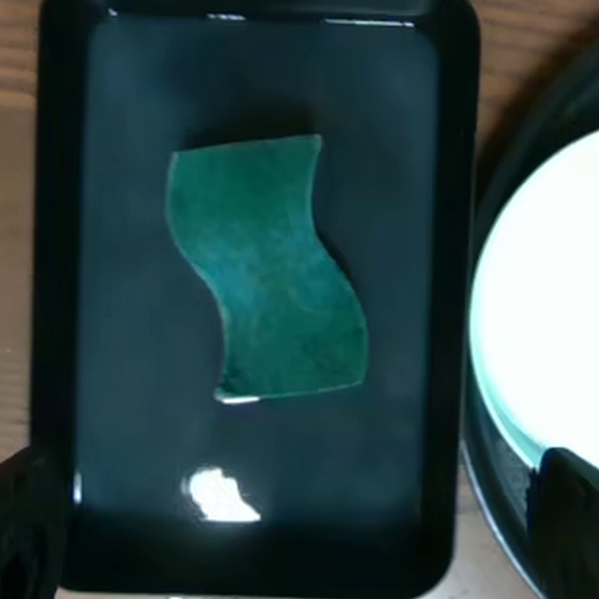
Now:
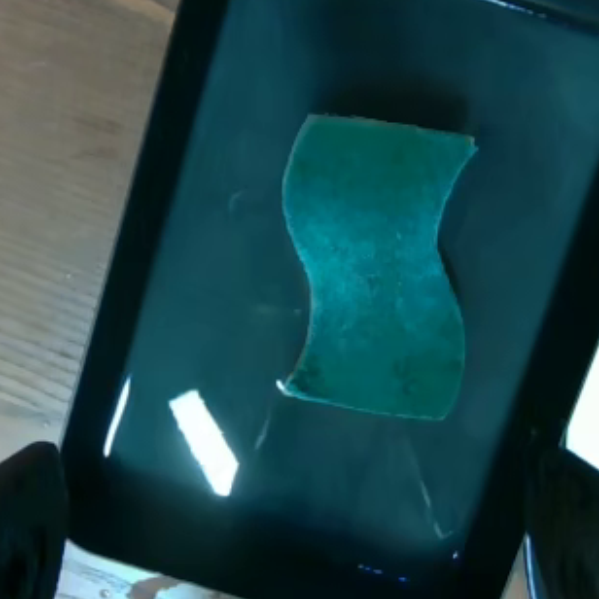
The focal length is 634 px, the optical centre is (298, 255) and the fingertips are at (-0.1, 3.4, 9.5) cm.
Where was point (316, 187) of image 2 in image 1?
[194, 212]
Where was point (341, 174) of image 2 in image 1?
[212, 195]
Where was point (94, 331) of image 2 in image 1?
[34, 390]
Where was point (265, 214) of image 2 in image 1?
[163, 248]
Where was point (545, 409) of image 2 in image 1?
[449, 349]
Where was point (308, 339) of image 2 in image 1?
[225, 345]
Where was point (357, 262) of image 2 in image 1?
[247, 266]
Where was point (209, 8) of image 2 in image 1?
[69, 87]
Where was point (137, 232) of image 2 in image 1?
[52, 293]
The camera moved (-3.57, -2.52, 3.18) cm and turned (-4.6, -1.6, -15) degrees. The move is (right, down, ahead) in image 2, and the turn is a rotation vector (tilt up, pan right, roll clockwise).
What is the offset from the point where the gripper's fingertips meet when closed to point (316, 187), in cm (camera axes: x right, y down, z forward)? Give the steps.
Match in image 1: (194, 212)
Lens distortion: small
Corrected for the turn = (194, 212) rotated by (4.6, 1.6, 15) degrees = (232, 138)
Parallax in x = 232 - 316 = -84 px
Pixels from centre = 232 - 298 = -66 px
Depth = (focal length * move right - pixels from centre * move ahead) / parallax = (634 * (-3.57) - (-66) * 3.18) / (-84) = (-2263.38 - (-209.88)) / (-84) = -2053.5 / (-84) = 24.4 cm
Right of the camera = (x - centre x) * depth / focal length = (316 - 298) * 24.4 / 634 = 0.7 cm
Down from the camera = (y - centre y) * depth / focal length = (187 - 255) * 24.4 / 634 = -2.6 cm
Offset = (right, down, depth) - fingertips = (0.7, -2.6, 24.4) - (-0.1, 3.4, 9.5) = (0.8, -6.0, 14.9) cm
Between the fingers? no
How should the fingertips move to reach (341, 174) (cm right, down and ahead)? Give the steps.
Match in image 1: (212, 195)
Lens distortion: small
Corrected for the turn = (212, 195) rotated by (4.6, 1.6, 15) degrees = (254, 126)
Parallax in x = 254 - 341 = -87 px
Pixels from centre = 254 - 298 = -44 px
Depth = (focal length * move right - pixels from centre * move ahead) / parallax = (634 * (-3.57) - (-44) * 3.18) / (-87) = (-2263.38 - (-139.92)) / (-87) = -2123.46 / (-87) = 24.4 cm
Right of the camera = (x - centre x) * depth / focal length = (341 - 298) * 24.4 / 634 = 1.7 cm
Down from the camera = (y - centre y) * depth / focal length = (174 - 255) * 24.4 / 634 = -3.1 cm
Offset = (right, down, depth) - fingertips = (1.7, -3.1, 24.4) - (-0.1, 3.4, 9.5) = (1.8, -6.5, 14.9) cm
Between the fingers? no
